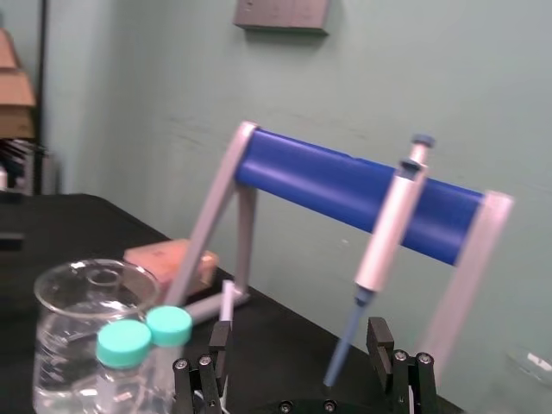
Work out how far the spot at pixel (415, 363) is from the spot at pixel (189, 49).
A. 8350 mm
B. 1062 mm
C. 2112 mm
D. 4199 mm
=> B
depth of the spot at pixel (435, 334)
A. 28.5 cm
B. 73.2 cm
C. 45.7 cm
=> A
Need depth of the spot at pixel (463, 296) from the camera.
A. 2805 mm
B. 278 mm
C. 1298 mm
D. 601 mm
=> B
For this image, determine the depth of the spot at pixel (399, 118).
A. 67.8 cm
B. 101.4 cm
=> A
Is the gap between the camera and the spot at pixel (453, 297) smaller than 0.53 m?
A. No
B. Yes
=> B
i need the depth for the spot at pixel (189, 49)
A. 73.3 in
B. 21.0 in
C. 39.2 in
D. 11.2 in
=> C
